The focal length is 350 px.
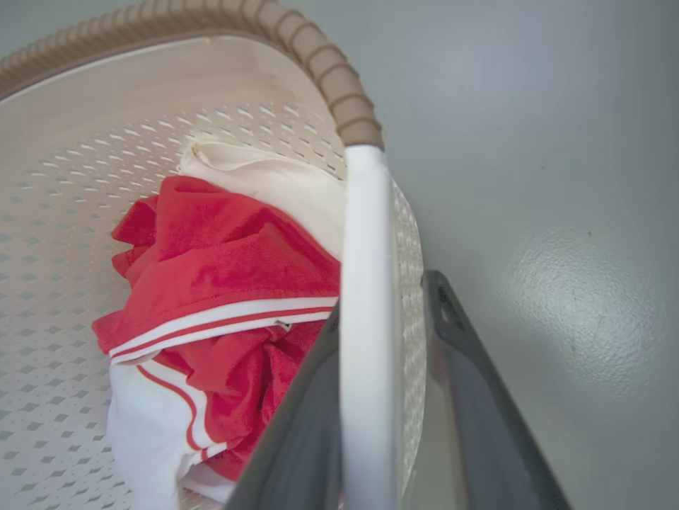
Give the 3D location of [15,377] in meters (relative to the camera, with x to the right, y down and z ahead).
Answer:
(-0.190, 0.072, 0.215)

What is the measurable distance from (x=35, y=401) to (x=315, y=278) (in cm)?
19.1

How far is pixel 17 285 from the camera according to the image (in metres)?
0.218

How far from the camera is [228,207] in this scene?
0.628 feet

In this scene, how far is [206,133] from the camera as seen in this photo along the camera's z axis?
0.612 feet

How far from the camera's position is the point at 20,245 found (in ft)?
0.706

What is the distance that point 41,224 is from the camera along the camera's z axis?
217mm

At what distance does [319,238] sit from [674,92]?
204 millimetres

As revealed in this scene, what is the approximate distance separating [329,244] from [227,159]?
0.074m

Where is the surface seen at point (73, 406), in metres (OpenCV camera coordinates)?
(-0.167, 0.096, 0.231)

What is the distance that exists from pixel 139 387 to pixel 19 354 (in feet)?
0.279

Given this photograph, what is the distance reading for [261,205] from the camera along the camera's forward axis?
0.622 ft

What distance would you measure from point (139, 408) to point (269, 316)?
0.315ft

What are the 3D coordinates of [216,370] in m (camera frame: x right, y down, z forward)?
(-0.060, 0.057, 0.177)

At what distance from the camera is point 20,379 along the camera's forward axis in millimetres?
218

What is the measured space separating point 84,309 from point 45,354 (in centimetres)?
3.3

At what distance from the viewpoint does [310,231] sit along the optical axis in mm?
190

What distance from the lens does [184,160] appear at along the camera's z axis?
0.653 ft
